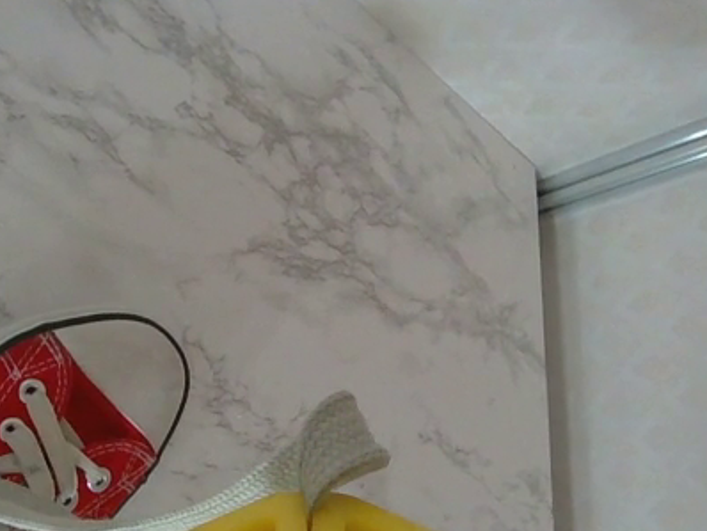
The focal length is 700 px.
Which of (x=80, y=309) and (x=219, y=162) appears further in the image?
(x=219, y=162)

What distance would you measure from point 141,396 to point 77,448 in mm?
35

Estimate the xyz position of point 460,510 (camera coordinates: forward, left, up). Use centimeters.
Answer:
(51.3, -8.0, -18.3)

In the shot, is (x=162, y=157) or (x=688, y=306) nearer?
(x=162, y=157)

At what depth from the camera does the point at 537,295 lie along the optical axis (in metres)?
0.708

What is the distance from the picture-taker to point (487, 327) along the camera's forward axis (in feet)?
2.016

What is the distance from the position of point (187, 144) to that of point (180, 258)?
71mm

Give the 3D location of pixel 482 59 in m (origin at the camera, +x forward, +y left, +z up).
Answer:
(0.647, -0.114, 0.184)

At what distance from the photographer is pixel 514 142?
2.484 feet

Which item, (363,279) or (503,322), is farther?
(503,322)

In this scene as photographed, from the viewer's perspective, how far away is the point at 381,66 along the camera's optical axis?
59.0 centimetres

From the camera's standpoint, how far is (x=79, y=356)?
271 mm

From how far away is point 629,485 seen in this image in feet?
2.124

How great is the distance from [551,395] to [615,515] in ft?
0.446

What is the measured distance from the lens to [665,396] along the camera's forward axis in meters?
0.659

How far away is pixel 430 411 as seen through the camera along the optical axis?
0.516 meters

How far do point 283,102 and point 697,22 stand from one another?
0.359m
